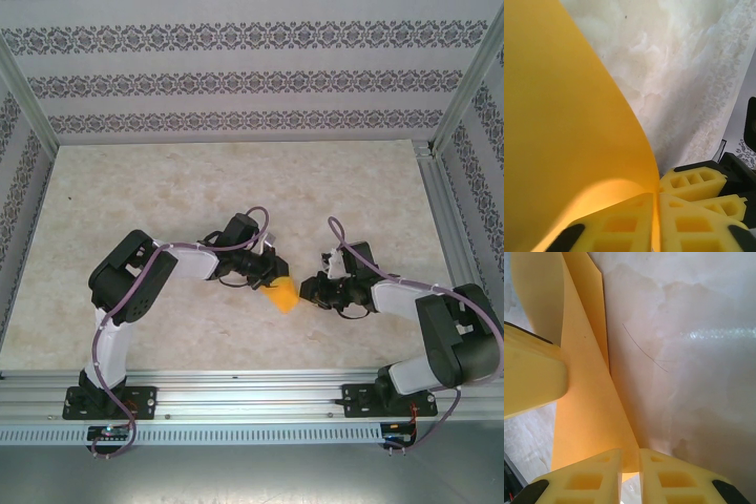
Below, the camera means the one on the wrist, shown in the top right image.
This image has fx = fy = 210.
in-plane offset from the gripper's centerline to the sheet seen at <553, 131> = 32 mm to the left, then 43 mm up
